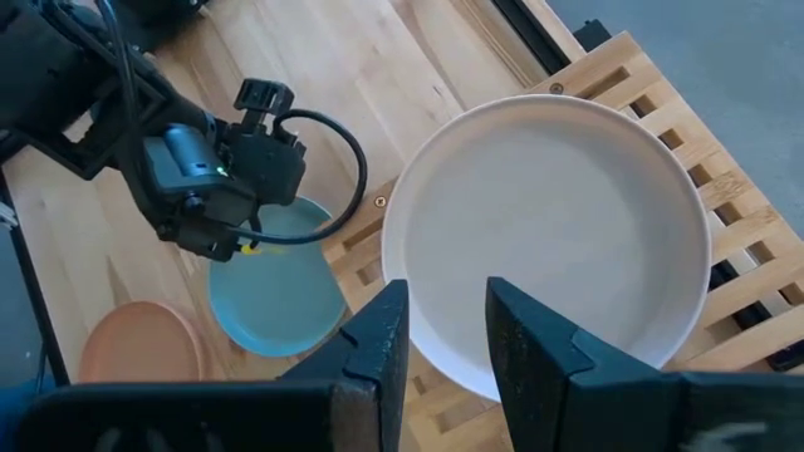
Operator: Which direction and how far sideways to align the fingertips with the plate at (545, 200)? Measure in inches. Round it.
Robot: right 3 in
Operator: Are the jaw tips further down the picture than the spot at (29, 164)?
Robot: yes
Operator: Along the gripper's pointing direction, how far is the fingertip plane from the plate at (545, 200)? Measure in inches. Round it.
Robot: 6 in
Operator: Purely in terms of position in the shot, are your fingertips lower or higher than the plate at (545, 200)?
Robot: lower
